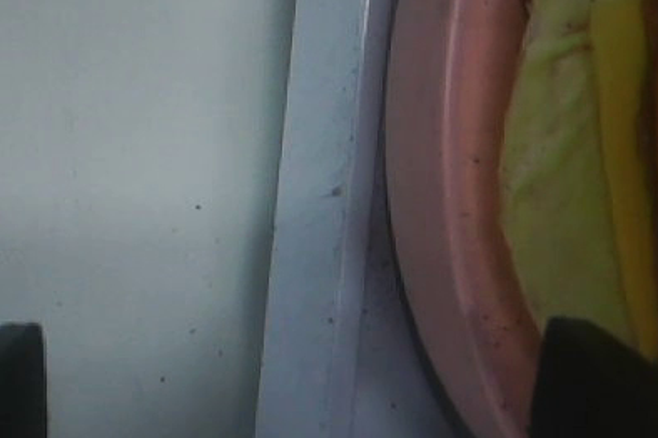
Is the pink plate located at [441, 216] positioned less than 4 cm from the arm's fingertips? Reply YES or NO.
NO

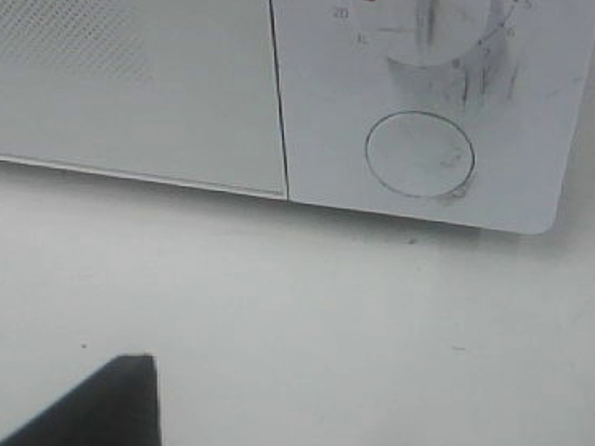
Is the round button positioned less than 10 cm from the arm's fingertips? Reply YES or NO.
NO

